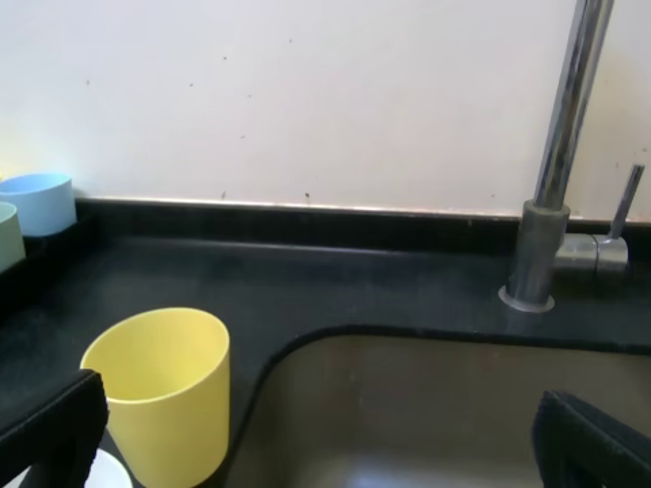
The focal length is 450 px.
Say whether the arm needs to shift left or right to align with the faucet.

right

How far back from the lens is the faucet?

around 37.6 cm

